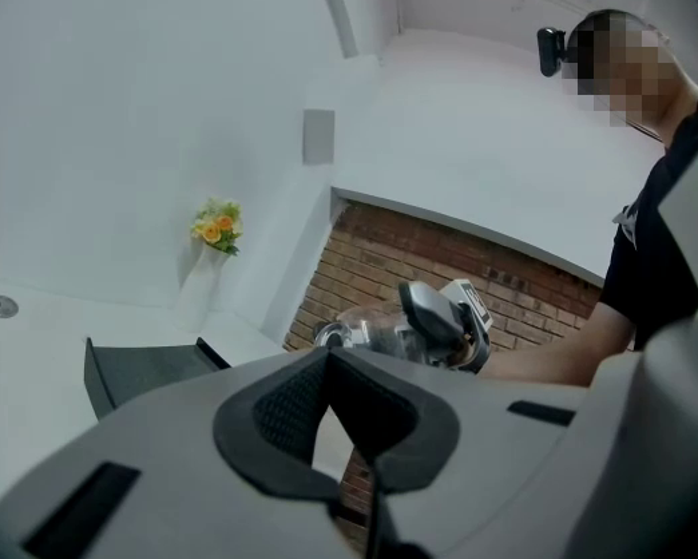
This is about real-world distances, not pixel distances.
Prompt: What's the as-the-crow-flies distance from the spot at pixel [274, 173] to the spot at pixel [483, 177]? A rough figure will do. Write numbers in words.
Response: eighty centimetres

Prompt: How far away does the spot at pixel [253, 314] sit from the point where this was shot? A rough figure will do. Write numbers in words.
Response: seventy-one centimetres

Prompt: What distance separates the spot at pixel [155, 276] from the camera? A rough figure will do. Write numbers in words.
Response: forty centimetres

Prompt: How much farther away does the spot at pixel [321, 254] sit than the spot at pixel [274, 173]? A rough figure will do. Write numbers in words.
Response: twenty-six centimetres

